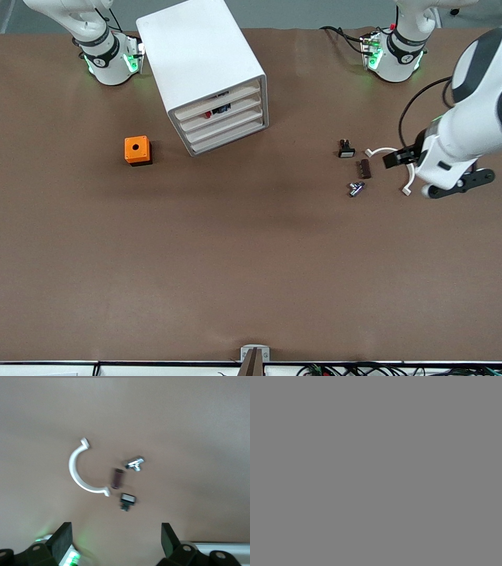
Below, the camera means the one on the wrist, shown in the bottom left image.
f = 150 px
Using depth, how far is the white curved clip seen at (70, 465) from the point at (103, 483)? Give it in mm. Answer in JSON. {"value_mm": 121}
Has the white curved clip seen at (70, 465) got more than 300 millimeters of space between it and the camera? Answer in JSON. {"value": true}
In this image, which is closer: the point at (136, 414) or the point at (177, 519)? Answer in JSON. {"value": "point at (136, 414)"}
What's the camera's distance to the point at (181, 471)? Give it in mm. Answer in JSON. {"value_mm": 469}
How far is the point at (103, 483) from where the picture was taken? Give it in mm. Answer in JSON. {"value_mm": 518}
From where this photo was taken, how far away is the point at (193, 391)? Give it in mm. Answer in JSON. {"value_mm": 381}
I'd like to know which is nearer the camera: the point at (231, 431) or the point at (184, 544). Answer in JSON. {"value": "point at (184, 544)"}
